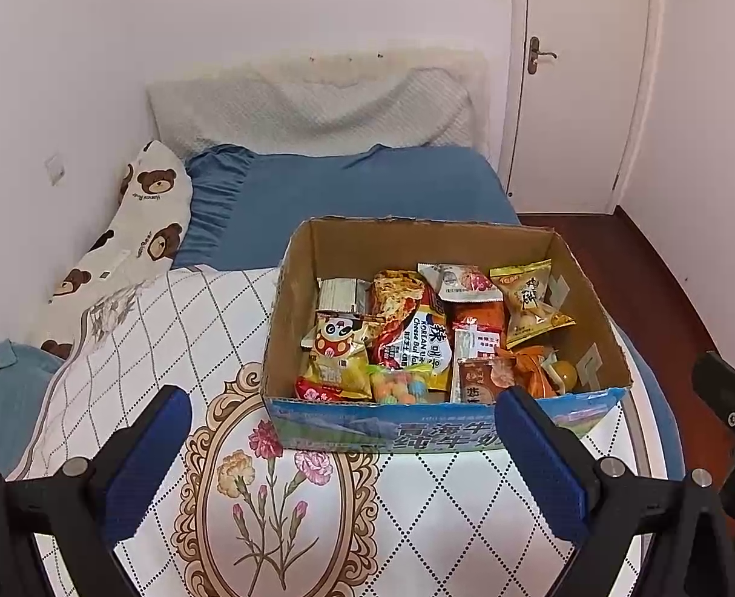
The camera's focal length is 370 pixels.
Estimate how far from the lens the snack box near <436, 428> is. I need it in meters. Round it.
0.3 metres
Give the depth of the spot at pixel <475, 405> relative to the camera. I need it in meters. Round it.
0.3 metres
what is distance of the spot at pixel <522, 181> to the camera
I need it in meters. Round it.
1.8 metres
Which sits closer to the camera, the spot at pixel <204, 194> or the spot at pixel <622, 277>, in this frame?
the spot at pixel <204, 194>
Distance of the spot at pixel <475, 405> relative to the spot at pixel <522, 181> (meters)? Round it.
1.9 metres
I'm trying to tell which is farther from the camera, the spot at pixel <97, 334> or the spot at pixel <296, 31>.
the spot at pixel <296, 31>
